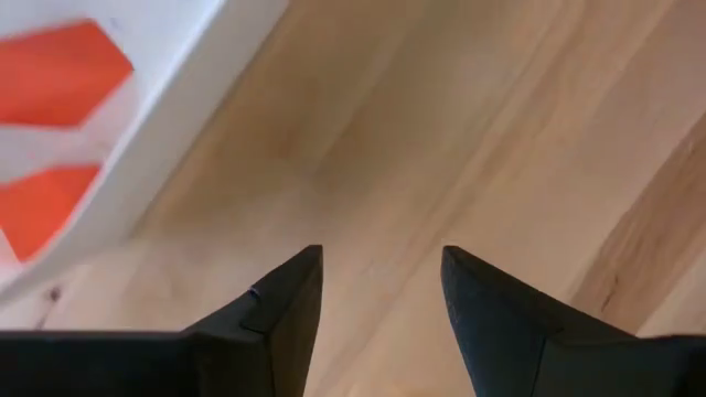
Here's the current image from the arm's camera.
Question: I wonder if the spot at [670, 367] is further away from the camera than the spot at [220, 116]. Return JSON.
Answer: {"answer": false}

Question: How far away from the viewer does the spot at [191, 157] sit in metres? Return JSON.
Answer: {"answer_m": 0.166}

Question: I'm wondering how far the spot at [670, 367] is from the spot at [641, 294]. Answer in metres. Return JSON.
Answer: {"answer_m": 0.174}

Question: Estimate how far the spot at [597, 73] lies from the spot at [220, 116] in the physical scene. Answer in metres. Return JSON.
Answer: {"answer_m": 0.175}

